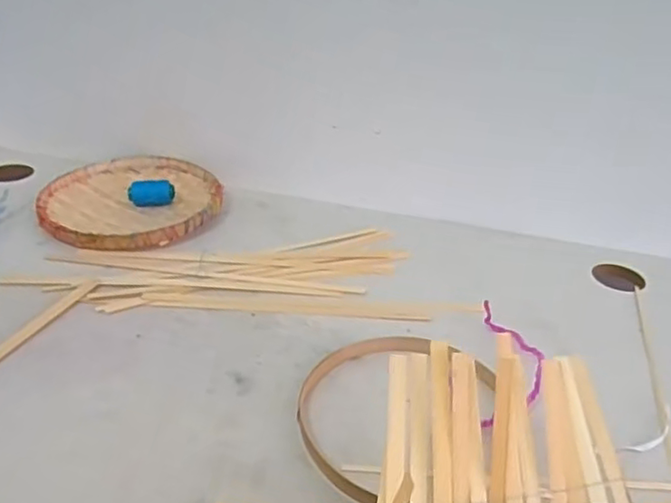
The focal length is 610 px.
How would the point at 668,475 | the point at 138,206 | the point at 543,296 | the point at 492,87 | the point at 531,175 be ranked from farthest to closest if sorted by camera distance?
the point at 531,175 → the point at 492,87 → the point at 138,206 → the point at 543,296 → the point at 668,475

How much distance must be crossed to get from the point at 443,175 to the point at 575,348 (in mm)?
657

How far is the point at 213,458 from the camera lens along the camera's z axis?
0.446 m

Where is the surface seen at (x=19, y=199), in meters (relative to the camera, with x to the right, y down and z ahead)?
(-0.381, -0.063, 0.745)

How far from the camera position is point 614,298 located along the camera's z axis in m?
0.662

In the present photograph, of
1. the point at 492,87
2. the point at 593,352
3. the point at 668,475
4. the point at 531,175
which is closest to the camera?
the point at 668,475

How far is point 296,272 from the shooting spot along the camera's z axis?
0.662m

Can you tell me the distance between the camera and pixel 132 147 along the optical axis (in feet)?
3.086

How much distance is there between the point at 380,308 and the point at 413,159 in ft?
1.992

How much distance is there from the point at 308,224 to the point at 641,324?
1.262 feet

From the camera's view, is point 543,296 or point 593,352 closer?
point 593,352

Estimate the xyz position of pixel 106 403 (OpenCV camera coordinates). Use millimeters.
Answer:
(-179, 118, 480)

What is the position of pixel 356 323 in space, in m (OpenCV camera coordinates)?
(0.020, 0.070, 0.591)

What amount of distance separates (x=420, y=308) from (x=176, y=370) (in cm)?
24.8

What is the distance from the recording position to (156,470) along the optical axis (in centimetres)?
43.3

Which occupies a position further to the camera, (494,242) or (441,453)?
(494,242)

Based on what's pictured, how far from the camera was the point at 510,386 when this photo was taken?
0.348 meters

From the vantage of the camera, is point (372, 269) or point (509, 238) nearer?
point (372, 269)

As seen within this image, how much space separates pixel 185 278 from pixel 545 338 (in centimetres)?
37.3

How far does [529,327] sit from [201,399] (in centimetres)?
32.9

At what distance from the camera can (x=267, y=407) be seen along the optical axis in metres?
0.495

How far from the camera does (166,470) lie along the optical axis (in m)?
0.433

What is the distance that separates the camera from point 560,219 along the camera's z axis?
1364 millimetres
